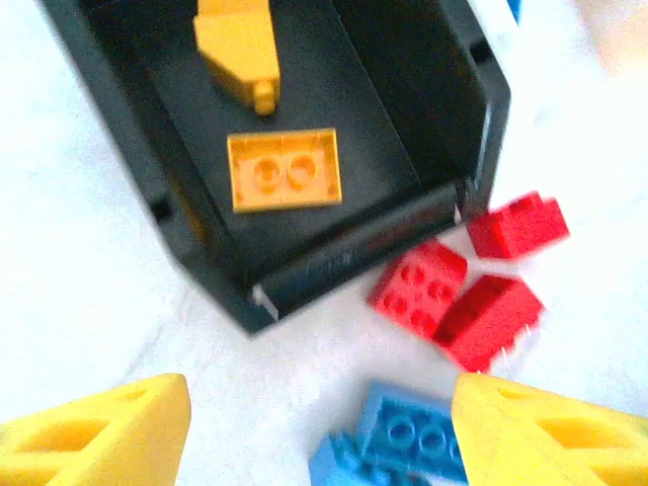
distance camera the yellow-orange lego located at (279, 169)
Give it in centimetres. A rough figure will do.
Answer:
Roughly 18 centimetres from the viewpoint.
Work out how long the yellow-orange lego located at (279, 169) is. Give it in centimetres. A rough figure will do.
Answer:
close to 5 centimetres
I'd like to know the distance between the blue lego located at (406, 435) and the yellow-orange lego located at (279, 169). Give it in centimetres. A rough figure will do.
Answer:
About 14 centimetres, straight-line.
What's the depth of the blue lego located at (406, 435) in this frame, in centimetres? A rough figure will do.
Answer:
The depth is 19 centimetres.
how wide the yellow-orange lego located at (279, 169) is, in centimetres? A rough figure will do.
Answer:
3 centimetres wide.
